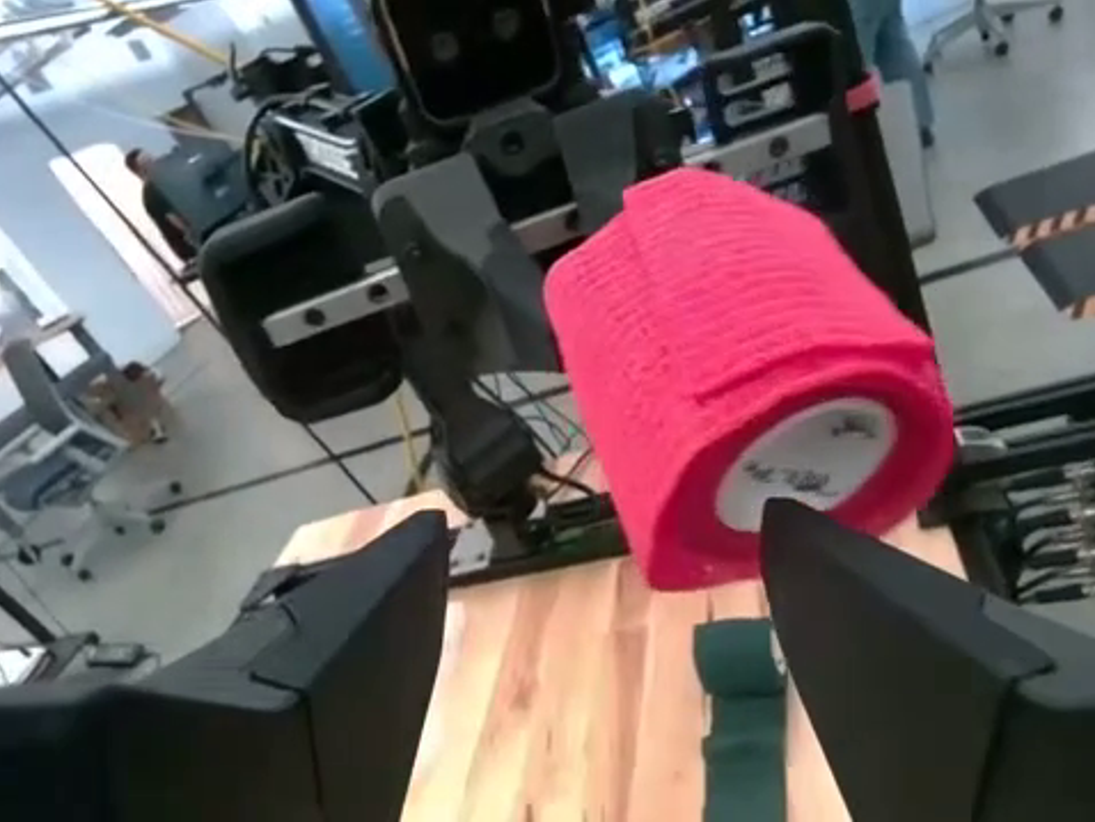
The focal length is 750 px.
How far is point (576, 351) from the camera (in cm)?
11.9
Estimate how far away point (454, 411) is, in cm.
64.6
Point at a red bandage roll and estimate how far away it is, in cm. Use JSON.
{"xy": [752, 372], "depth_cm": 9.4}
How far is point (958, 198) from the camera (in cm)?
297.1
